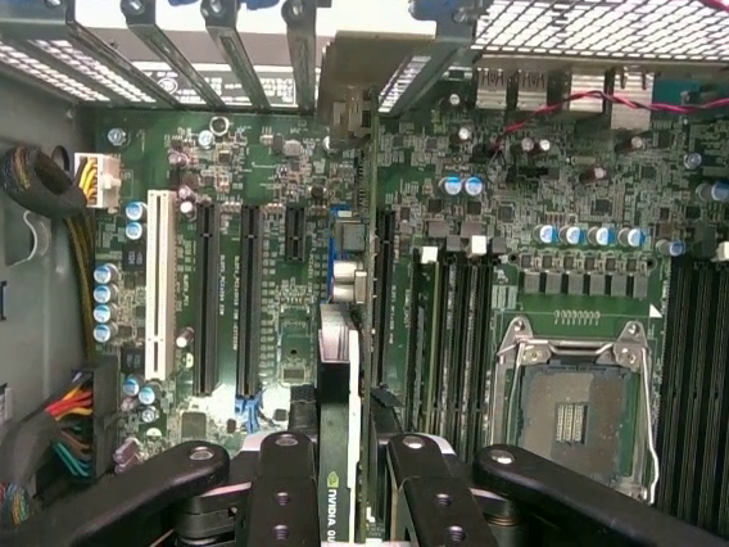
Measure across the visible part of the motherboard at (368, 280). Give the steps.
Actual size ≈ 27.3 cm
Opposite edges: (96, 255), (666, 308)
Apparent size = √((666 − 96)² + (308 − 255)²) = 572 px
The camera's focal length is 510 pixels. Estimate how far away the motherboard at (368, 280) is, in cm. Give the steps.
Distance from the camera = focal length × actual size / apparent size = 510 × 27.3 / 572 = 24.3 cm
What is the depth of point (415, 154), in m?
0.24
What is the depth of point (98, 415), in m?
0.22
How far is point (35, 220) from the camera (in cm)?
19.4
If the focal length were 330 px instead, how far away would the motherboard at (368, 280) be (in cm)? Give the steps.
Distance from the camera = focal length × actual size / apparent size = 330 × 27.3 / 572 = 15.8 cm
